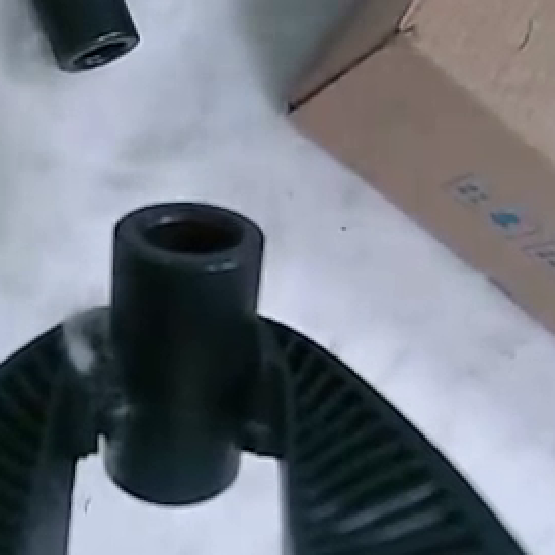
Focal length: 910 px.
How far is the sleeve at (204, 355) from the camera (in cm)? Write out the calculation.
Physical size ≈ 1.9 cm
Edges: (111, 349), (261, 359)
Apparent size = sqrt((261 - 111)^2 + (359 - 349)^2) = 150 px
Depth = focal length * physical size / apparent size = 910 * 1.9 / 150 = 11.5 cm
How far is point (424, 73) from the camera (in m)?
0.162
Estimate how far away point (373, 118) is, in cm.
18.2
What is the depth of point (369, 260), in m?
0.202
